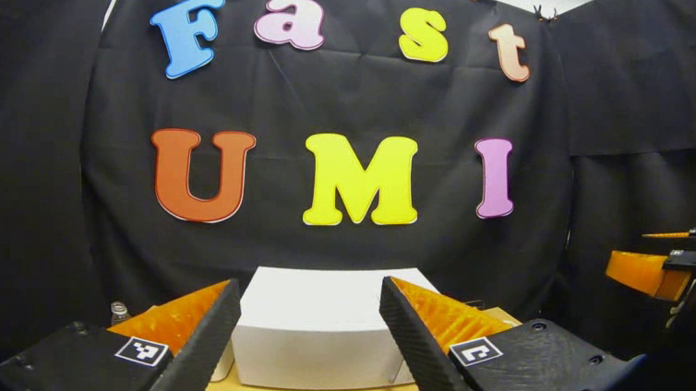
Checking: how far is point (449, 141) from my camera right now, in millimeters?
Approximately 849 mm
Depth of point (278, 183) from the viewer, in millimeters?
Approximately 779 mm
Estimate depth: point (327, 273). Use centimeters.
Approximately 66.3 cm
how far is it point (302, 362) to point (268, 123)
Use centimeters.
Approximately 66.3 cm
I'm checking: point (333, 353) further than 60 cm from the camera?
Nope
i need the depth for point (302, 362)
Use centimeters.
Approximately 42.8 cm
